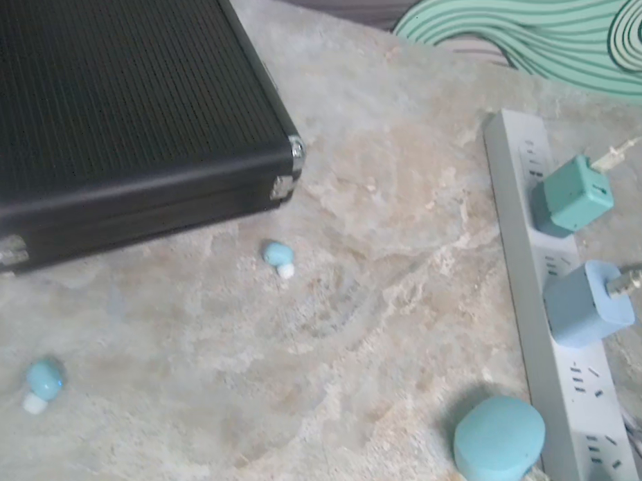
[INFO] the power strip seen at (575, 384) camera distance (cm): 31.3
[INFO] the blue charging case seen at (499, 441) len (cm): 6.1
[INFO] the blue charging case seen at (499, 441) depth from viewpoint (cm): 28.0
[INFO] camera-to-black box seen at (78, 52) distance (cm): 31.8
